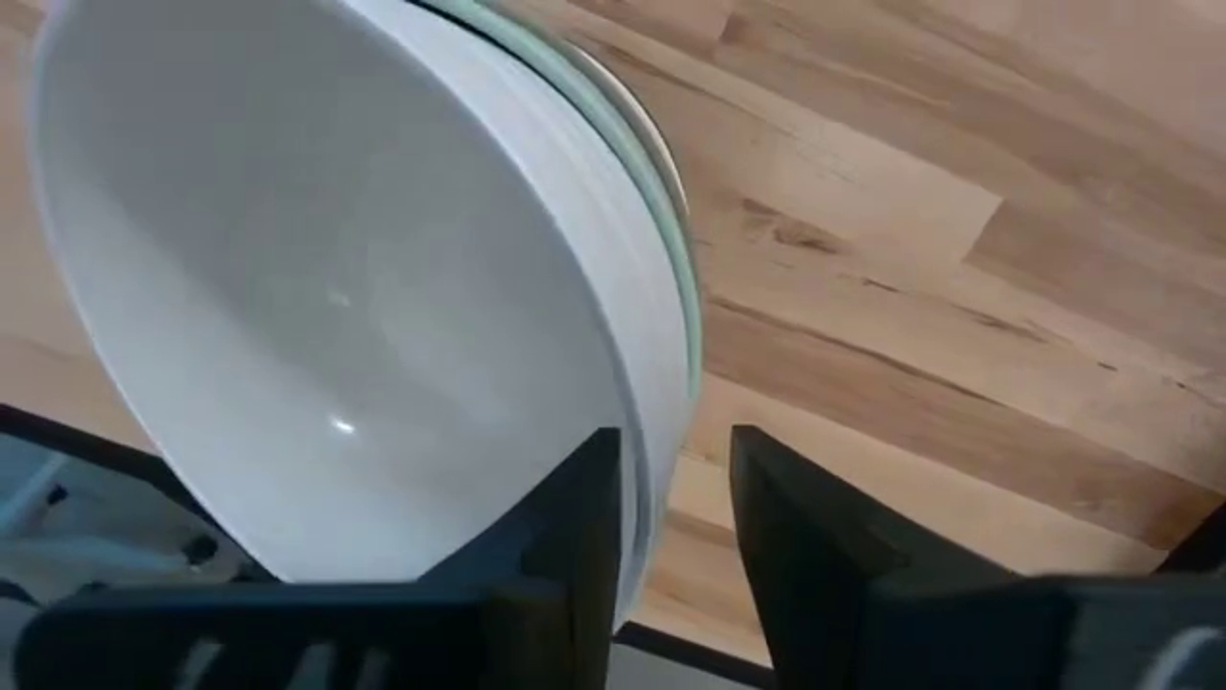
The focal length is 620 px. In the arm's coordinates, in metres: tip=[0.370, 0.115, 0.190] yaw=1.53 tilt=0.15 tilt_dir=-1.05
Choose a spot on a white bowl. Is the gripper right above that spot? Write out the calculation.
White bowl: pixel (351, 229)
Going straight down, the gripper lands at: (703, 206)
Error right in the image ~ -0.099 m
Error up in the image ~ 0.018 m (as if seen from straight overhead; perspective puts the point's pixel below the landing spot)
Image right, in the arm's axes = (cos(yaw), sin(yaw)) = (cos(1.53), sin(1.53)) = (0.041, 0.999)
Image up, in the arm's axes = (-sin(yaw), cos(yaw)) = (-0.999, 0.041)
Move = error right * image right + error up * image up = -0.099 * (0.041, 0.999) + 0.018 * (-0.999, 0.041) = (-0.022, -0.098) m
Target = tip + move = (0.370, 0.115) + (-0.022, -0.098) = (0.348, 0.017) m
Distance to move = sqrt((-0.022)**2 + (-0.098)**2) = 0.100 m
Lined up (within 0.02 m)? 0.100 >= 0.02, so no
